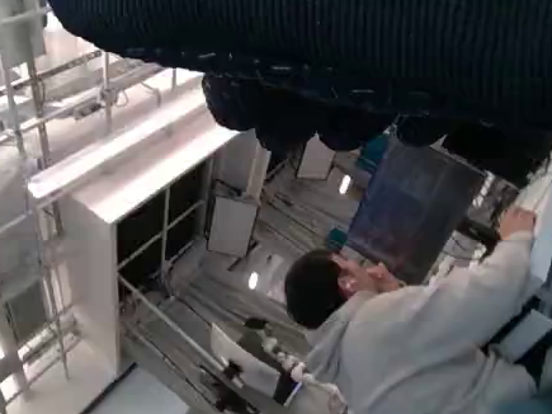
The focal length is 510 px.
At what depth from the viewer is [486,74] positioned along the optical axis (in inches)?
2.36

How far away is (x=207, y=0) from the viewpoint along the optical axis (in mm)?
70

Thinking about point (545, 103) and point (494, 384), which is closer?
point (545, 103)

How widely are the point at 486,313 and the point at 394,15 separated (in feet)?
3.444

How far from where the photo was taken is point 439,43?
61 mm

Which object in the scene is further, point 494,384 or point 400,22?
point 494,384

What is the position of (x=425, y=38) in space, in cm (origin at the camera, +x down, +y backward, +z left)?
(-2.0, -6.1, -1.8)

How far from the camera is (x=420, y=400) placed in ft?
3.390

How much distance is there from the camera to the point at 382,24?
0.204 feet

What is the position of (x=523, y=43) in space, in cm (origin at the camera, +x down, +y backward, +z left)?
(-1.8, -5.7, -2.8)

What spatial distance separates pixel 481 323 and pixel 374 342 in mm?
216

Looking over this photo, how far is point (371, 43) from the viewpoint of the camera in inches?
2.52

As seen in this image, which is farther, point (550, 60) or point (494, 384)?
point (494, 384)

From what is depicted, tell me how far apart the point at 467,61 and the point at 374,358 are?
42.52 inches

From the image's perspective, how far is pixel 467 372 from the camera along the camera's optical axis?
40.28 inches

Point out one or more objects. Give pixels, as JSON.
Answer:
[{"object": "person", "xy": [414, 339]}]

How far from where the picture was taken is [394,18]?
0.201ft

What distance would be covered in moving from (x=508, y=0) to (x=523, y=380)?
3.716 ft
